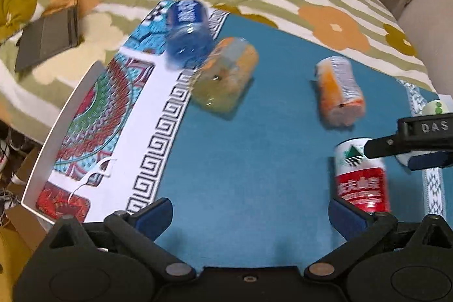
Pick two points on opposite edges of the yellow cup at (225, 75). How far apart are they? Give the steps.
Real size ≈ 5.6 cm
Edge pixels: (203, 63), (247, 86)
Apparent size = √((247 - 203)² + (86 - 63)²) = 50 px
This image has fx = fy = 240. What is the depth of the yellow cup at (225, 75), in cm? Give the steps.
Distance from the camera = focal length × real size / apparent size = 240 × 5.6 / 50 = 26.9 cm
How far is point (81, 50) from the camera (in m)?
0.485
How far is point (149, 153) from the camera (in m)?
0.248
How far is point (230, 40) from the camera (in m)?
0.272
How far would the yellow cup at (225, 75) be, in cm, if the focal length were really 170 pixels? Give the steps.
Distance from the camera = focal length × real size / apparent size = 170 × 5.6 / 50 = 19.0 cm
